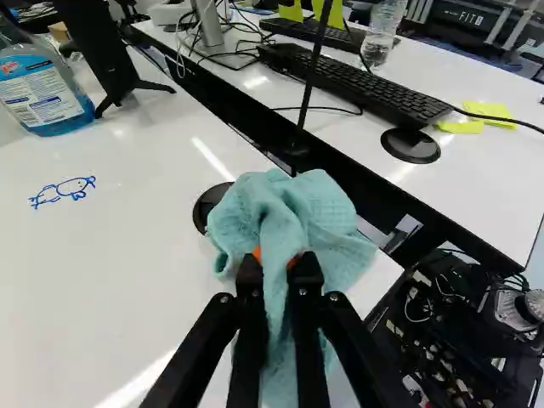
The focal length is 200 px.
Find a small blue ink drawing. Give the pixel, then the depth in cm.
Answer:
(64, 191), 26.9 cm

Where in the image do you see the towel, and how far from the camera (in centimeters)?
[286, 209], 15.1 centimeters

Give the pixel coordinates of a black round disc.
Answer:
[206,209]

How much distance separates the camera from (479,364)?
601mm

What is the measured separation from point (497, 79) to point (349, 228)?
0.658 meters

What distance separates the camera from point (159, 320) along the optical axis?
0.594 feet

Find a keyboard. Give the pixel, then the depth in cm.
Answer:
(354, 86), 37.2 cm

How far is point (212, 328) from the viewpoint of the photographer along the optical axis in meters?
0.107

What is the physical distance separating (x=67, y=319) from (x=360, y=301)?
271mm

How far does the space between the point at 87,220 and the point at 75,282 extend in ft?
0.262

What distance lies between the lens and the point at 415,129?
0.323 metres

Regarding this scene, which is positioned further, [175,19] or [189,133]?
[175,19]

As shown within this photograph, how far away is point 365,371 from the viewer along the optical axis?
0.088 m

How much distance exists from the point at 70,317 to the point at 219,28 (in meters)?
0.673

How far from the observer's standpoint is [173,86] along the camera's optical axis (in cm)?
44.1

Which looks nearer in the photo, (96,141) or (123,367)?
(123,367)

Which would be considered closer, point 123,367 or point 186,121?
point 123,367

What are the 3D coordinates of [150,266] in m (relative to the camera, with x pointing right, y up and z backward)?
(-0.134, -0.056, -0.211)

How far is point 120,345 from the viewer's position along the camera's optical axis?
0.555 feet

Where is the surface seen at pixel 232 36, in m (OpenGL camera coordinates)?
(-0.140, 0.519, -0.594)

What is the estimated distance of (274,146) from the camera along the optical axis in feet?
1.180
